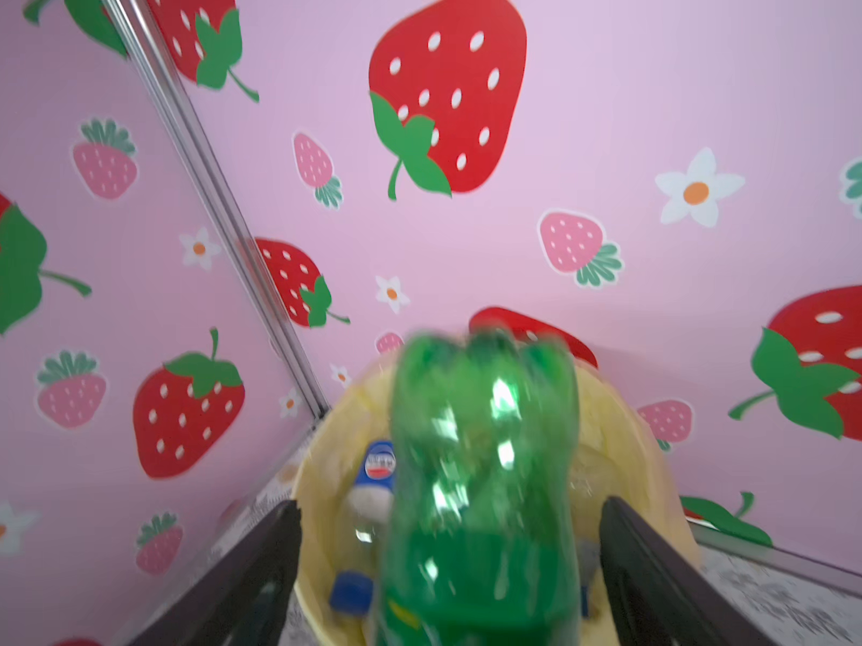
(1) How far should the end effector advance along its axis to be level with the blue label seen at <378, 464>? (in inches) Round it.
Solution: 6 in
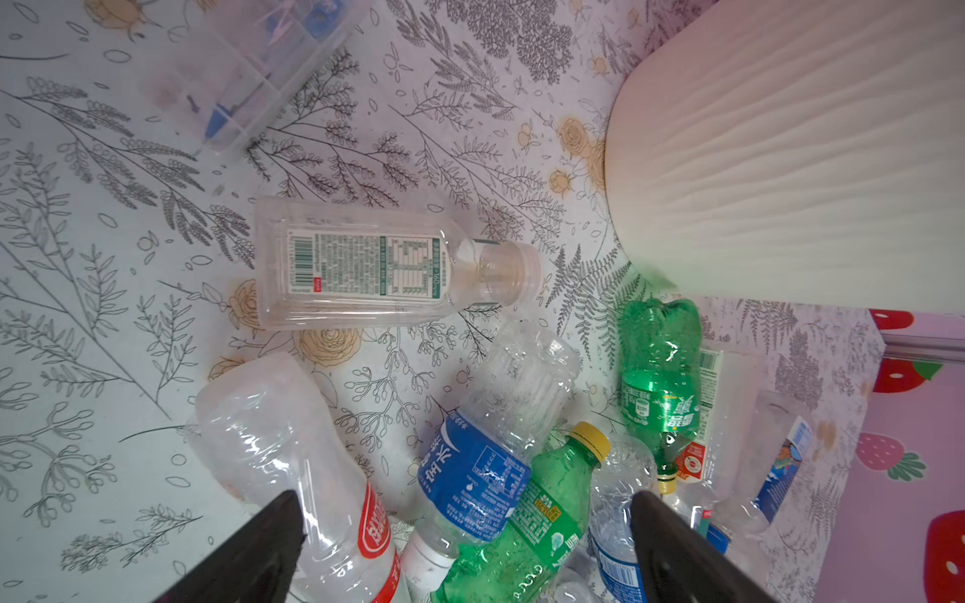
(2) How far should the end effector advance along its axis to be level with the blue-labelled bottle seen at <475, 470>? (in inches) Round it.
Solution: 3 in
